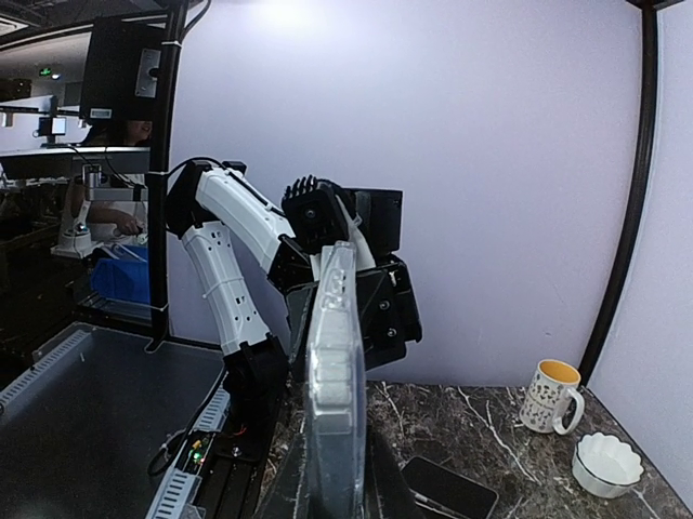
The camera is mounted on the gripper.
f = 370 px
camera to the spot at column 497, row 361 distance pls 0.770 m or so.
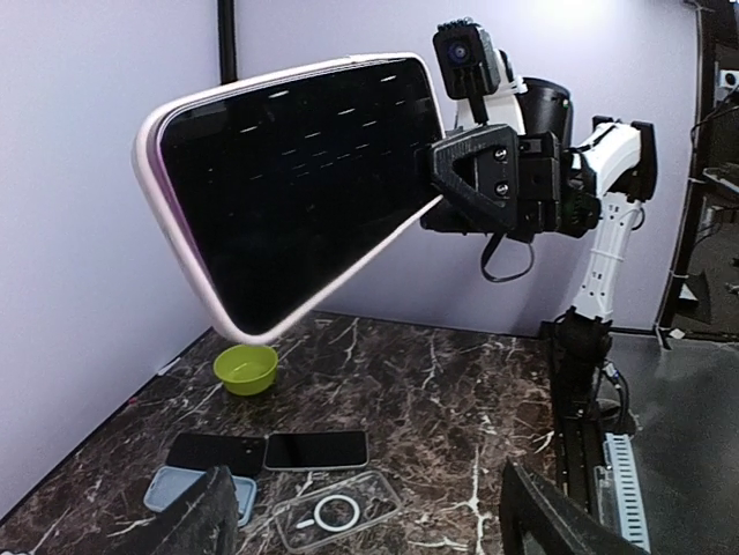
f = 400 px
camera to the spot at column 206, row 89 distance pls 0.769 m or so.
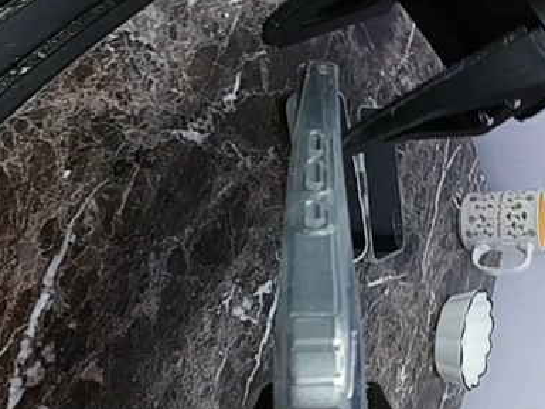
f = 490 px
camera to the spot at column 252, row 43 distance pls 0.340 m or so.
